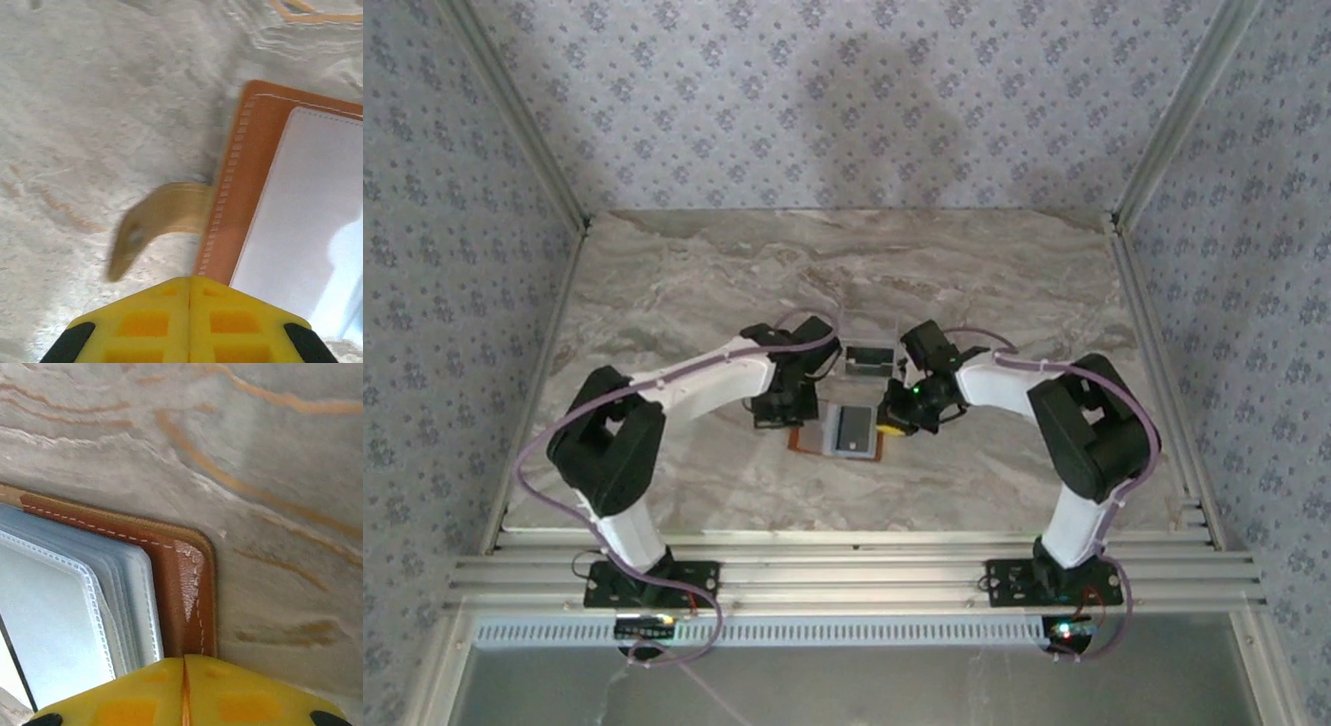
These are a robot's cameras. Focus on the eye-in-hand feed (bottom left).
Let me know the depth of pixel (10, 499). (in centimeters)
Somewhere near 10.7 cm.
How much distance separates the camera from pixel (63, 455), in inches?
I'd estimate 3.4 in.
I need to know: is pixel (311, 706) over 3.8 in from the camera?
no
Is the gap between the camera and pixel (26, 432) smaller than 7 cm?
no
